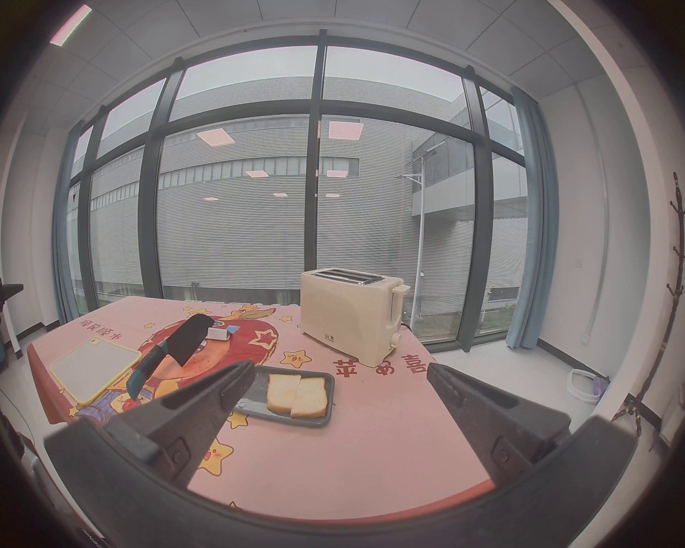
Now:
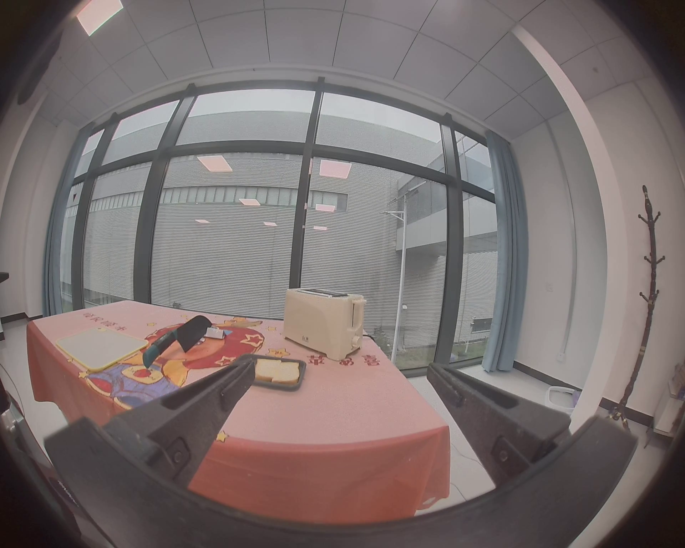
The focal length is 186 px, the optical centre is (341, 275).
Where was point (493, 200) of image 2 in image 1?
[523, 163]
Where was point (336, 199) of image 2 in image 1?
[348, 165]
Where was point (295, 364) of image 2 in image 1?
[320, 381]
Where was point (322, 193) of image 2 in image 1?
[333, 159]
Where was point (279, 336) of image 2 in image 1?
[296, 329]
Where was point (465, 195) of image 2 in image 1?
[492, 156]
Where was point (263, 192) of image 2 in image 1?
[270, 163]
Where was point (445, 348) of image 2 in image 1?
[470, 322]
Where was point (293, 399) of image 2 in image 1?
[320, 438]
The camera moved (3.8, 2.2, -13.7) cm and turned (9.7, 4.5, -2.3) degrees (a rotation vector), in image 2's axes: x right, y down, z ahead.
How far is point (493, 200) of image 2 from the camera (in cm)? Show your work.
Same point in image 1: (523, 163)
Lens distortion: too large to triangulate
Depth ≈ 160.8 cm
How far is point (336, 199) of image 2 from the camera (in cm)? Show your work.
Same point in image 1: (348, 165)
Lens distortion: too large to triangulate
Depth ≈ 145.0 cm
